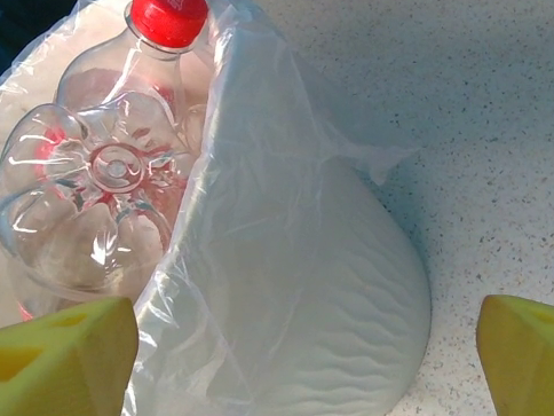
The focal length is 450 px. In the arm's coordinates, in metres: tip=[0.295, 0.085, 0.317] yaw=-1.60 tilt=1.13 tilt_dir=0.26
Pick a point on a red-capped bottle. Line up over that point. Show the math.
Red-capped bottle: at (166, 9)
Where the gripper would land: (528, 410)
Error right in the image ≈ -0.060 m
Error up in the image ≈ 0.128 m
Image right, in the arm's axes = (cos(yaw), sin(yaw)) = (cos(-1.60), sin(-1.60)) = (-0.029, -1.000)
Image up, in the arm's axes = (-sin(yaw), cos(yaw)) = (1.000, -0.029)
Move = error right × image right + error up × image up = -0.060 × (-0.029, -1.000) + 0.128 × (1.000, -0.029) = (0.130, 0.056) m
Goal = tip + move = (0.295, 0.085) + (0.130, 0.056) = (0.425, 0.141) m
Distance to move = √(0.130² + 0.056²) = 0.142 m
Lined up before the move (within 0.02 m)? 0.142 ≥ 0.02, so no
